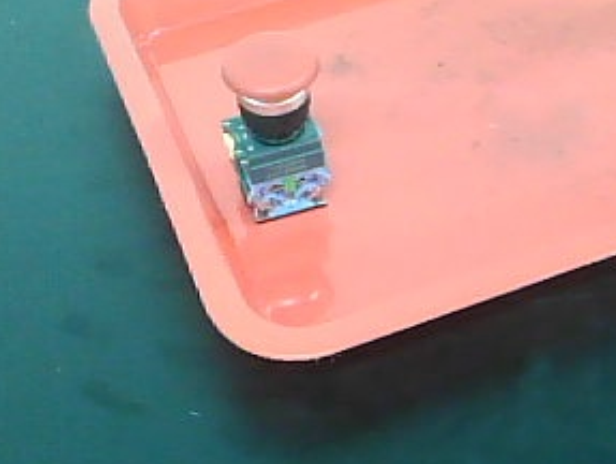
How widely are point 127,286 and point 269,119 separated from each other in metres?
0.093

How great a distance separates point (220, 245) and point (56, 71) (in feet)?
0.516

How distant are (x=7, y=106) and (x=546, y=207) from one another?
265 mm

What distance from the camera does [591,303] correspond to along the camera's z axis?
42.2 centimetres

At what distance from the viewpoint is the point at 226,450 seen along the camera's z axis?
0.390 metres

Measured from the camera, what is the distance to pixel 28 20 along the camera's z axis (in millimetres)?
570

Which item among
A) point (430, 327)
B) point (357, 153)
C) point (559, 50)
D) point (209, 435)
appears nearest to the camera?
point (209, 435)

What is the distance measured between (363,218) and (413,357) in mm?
73

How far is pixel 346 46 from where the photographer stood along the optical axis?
1.755ft

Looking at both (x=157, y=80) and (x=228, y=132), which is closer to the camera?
(x=228, y=132)

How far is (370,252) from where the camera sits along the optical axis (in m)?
0.445

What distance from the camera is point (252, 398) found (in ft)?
1.323

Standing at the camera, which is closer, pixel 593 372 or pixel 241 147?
pixel 593 372

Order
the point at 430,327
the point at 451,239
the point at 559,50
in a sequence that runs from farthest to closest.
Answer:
the point at 559,50 → the point at 451,239 → the point at 430,327

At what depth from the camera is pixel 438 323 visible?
42.1 cm

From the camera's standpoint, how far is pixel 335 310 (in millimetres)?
427

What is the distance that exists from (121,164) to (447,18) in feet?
0.609

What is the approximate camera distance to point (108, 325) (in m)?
0.430

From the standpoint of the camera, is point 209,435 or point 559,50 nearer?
point 209,435

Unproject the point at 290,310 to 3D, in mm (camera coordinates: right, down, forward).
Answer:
(-7, 32, 428)

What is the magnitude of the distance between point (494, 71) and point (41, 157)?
8.68 inches

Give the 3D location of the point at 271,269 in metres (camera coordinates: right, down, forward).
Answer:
(-0.015, 0.016, 0.442)

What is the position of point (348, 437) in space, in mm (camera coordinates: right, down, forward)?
(15, 75, 391)
